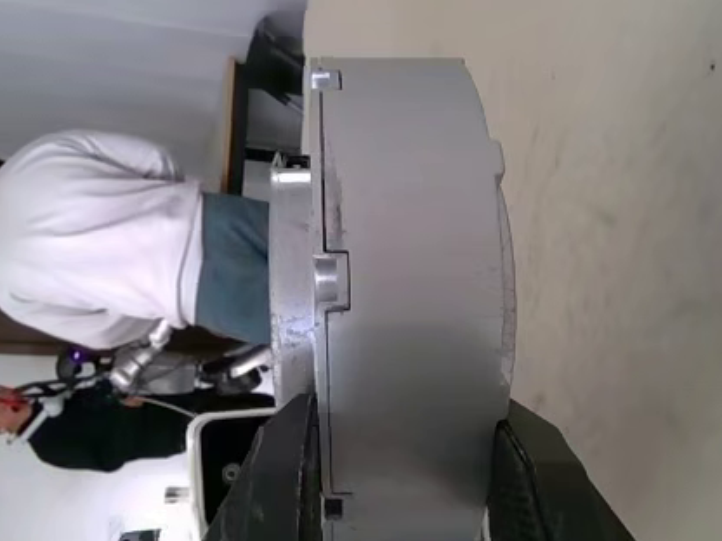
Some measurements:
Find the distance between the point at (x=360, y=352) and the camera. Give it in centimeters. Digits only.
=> 9
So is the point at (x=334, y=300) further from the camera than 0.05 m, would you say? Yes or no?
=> yes
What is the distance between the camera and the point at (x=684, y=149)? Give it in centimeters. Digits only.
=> 20
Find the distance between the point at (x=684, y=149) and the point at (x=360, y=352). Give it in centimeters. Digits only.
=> 15
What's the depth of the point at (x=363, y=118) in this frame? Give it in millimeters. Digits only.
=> 96
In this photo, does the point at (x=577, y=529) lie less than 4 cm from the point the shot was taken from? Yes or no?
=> no
